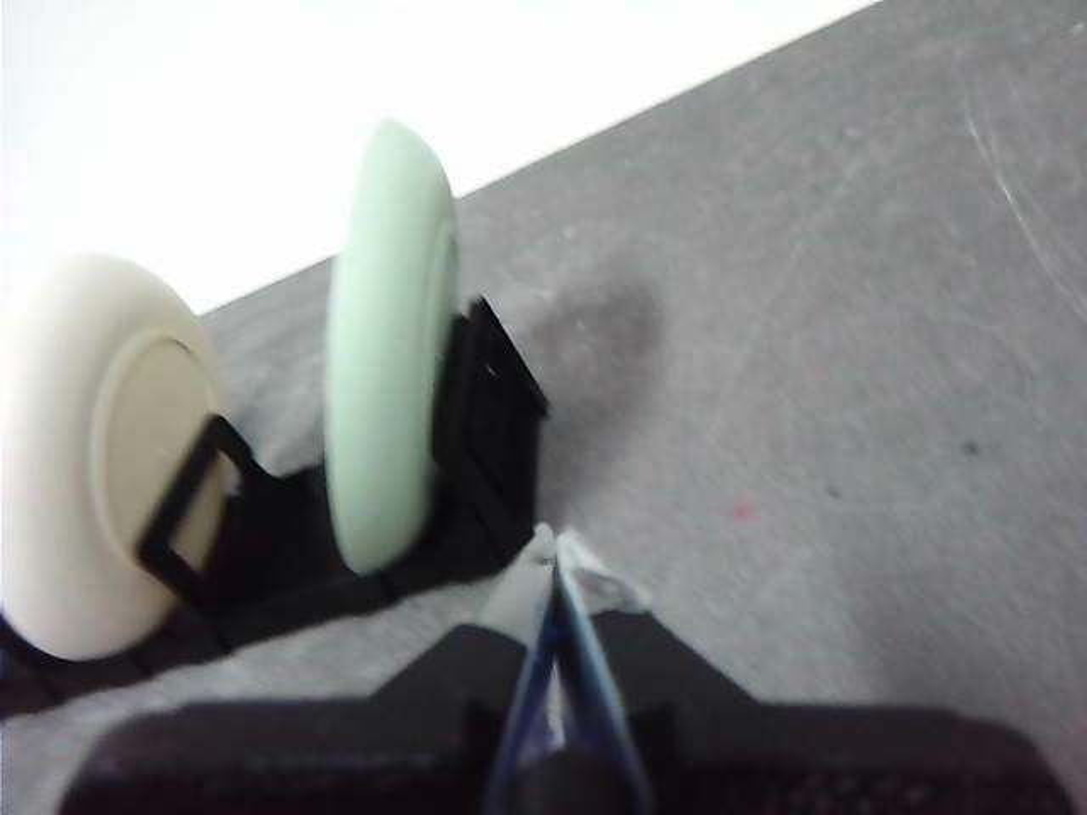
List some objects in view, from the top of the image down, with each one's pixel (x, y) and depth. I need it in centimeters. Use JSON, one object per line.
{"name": "light green plate", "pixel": [394, 292], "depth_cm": 26.8}
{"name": "cream white plate", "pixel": [109, 379], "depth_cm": 33.8}

